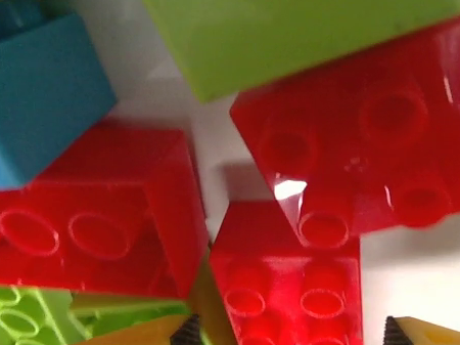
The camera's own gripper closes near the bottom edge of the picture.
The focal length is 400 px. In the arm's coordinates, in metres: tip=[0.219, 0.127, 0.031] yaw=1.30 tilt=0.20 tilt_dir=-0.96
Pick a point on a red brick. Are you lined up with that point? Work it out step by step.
Red brick: at (289, 303)
Spot straight below the gripper: (293, 333)
Offset right in the picture ≈ -0.001 m
Offset up in the picture ≈ 0.010 m
Picture right, in the arm's axes = (cos(yaw), sin(yaw)) = (cos(1.30), sin(1.30)) = (0.267, 0.964)
Picture up, in the arm's axes = (-sin(yaw), cos(yaw)) = (-0.964, 0.267)
Move = offset right × picture right + offset up × picture up = -0.001 × (0.267, 0.964) + 0.010 × (-0.964, 0.267) = (-0.010, 0.002) m
Target = tip + move = (0.219, 0.127) + (-0.010, 0.002) = (0.209, 0.129) m
Length of the move = √((-0.010)² + 0.002²) = 0.010 m
Lined up (within 0.02 m)? 0.010 < 0.02, so yes
